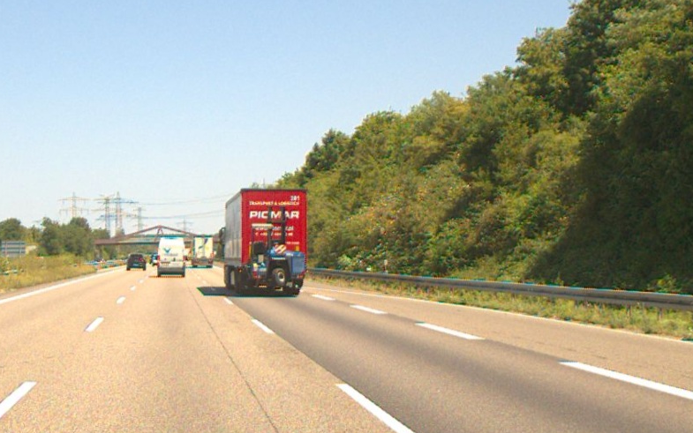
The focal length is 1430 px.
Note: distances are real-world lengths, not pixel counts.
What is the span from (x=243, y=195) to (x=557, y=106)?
1964 cm

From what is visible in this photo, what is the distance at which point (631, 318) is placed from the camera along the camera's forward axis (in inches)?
1281

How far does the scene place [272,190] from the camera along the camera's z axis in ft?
180

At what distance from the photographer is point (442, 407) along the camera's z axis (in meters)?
14.6

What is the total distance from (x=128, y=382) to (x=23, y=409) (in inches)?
133

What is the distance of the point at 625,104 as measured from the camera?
44.8 meters

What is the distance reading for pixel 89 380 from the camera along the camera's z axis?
1717 centimetres

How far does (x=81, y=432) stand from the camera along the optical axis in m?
12.1

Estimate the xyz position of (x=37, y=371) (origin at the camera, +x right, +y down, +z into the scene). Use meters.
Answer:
(-4.07, 1.95, 18.47)

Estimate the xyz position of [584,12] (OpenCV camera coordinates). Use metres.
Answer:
(11.02, -9.05, 68.08)

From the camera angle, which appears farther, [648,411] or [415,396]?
[415,396]

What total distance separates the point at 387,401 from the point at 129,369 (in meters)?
5.05

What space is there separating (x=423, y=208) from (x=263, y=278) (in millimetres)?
18706

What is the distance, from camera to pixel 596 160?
1961 inches

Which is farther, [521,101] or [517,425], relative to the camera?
[521,101]

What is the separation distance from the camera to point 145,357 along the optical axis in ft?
68.3

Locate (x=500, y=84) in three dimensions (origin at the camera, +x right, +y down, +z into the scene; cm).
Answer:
(799, -657, 7569)

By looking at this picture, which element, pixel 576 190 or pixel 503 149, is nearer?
pixel 576 190

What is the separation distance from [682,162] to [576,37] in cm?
2678

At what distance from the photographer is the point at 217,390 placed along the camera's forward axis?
16.0 m

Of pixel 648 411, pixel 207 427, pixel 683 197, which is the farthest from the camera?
pixel 683 197

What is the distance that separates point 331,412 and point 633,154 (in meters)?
33.1

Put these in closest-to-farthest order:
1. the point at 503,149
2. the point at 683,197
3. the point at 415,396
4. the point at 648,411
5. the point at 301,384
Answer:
1. the point at 648,411
2. the point at 415,396
3. the point at 301,384
4. the point at 683,197
5. the point at 503,149
